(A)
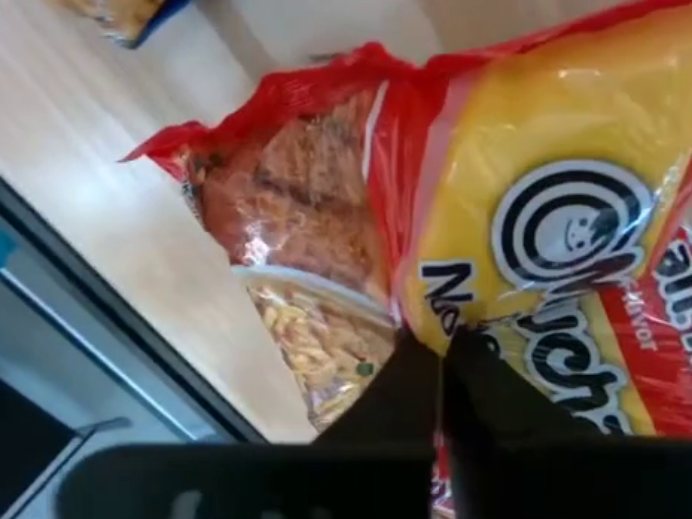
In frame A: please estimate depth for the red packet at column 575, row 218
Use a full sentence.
The red packet at column 575, row 218 has a depth from the camera of 76mm.
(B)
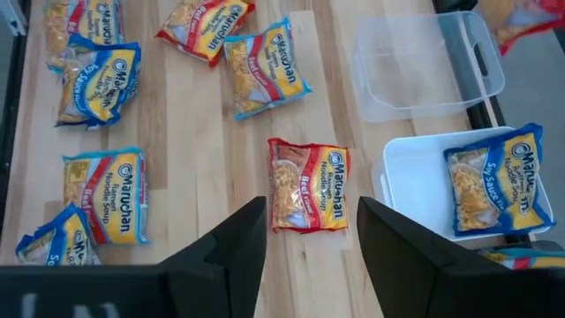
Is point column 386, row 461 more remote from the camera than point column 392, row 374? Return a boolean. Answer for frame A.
false
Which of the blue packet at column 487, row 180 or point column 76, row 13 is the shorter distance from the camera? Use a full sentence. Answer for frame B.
In the depth comparison of the blue packet at column 487, row 180 and point column 76, row 13, the closer one is the blue packet at column 487, row 180.
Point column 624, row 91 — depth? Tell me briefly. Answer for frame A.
Point column 624, row 91 sits 68mm from the camera.
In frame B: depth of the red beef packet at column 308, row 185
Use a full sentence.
Looking through the camera, the red beef packet at column 308, row 185 is about 400mm away.
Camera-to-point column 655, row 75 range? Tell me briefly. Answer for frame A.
Point column 655, row 75 lies at roughly 68mm from the camera.
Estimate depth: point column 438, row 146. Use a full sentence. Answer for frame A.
From where the picture was taken, point column 438, row 146 is about 76mm away.
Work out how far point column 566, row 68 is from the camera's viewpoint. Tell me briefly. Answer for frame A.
Measured from the camera, point column 566, row 68 is 69mm away.
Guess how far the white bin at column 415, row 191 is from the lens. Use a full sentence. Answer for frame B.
The depth of the white bin at column 415, row 191 is 430mm.
